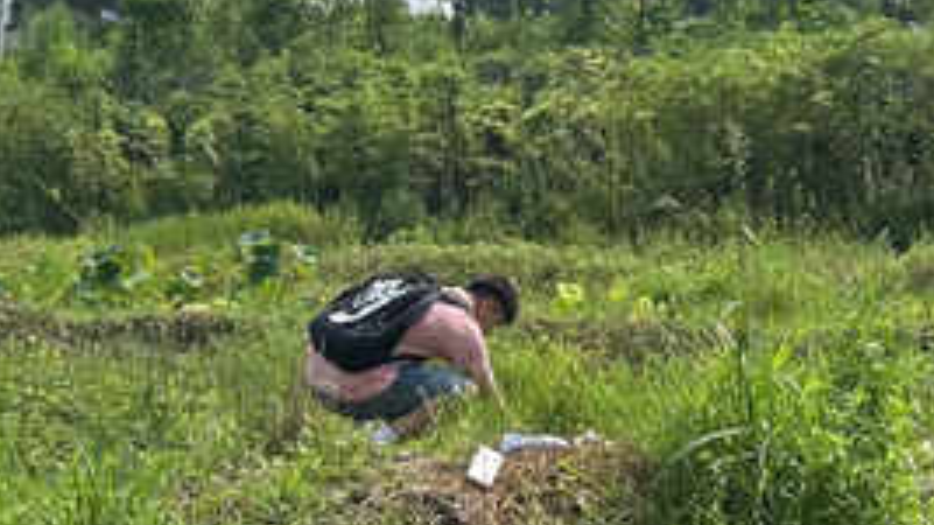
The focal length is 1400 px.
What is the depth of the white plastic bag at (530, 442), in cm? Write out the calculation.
Edges: (498, 444), (567, 439)
True size: about 23.5 cm
Size in pixels = sqrt((567 - 498)^2 + (444 - 439)^2) = 69 px
Distance from the camera = focal length * true size / size in pixels = 1400 * 23.5 / 69 = 476.8 cm
